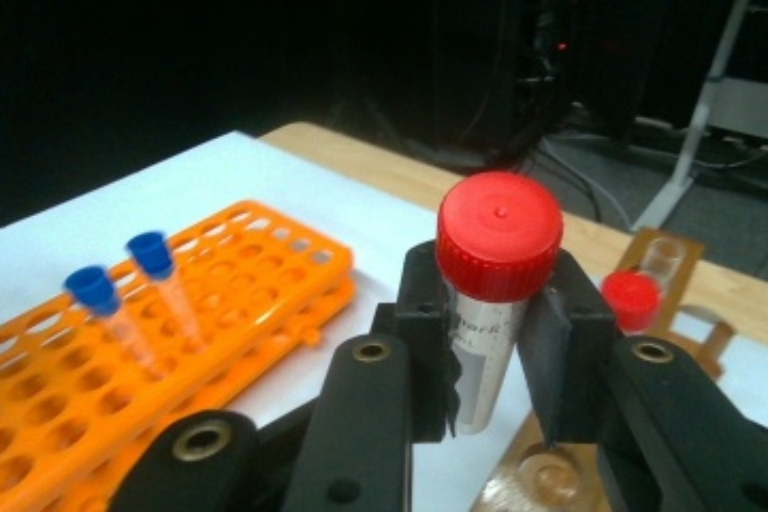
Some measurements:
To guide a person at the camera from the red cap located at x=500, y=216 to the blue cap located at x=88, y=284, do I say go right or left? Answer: Left.
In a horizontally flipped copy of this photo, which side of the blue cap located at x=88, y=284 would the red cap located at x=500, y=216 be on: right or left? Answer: Left.
